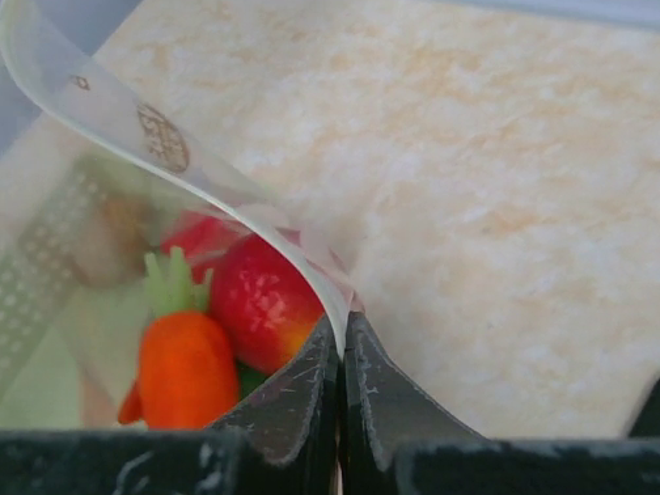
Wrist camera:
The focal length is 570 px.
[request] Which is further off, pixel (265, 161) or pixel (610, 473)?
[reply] pixel (265, 161)
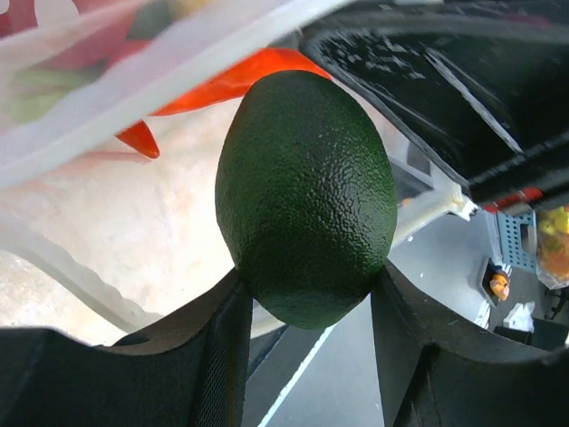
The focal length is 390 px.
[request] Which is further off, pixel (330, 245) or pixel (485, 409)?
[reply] pixel (330, 245)
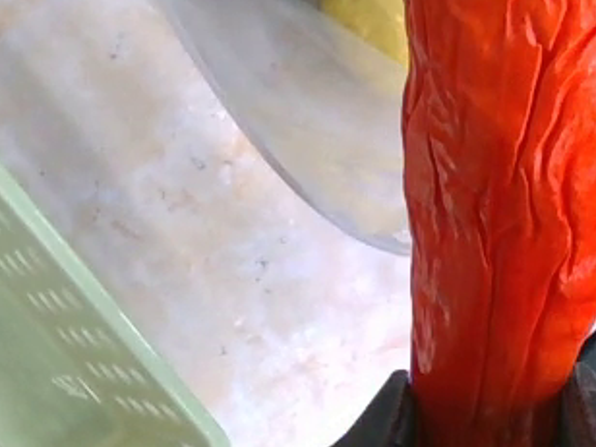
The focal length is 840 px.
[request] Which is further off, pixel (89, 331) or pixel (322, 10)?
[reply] pixel (322, 10)
